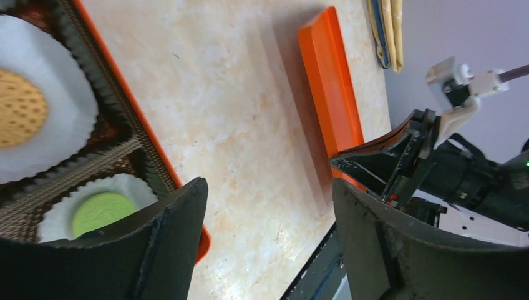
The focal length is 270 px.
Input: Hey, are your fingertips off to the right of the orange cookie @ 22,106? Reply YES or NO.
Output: YES
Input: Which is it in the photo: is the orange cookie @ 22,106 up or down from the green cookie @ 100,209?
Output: up
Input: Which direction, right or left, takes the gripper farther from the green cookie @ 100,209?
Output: right
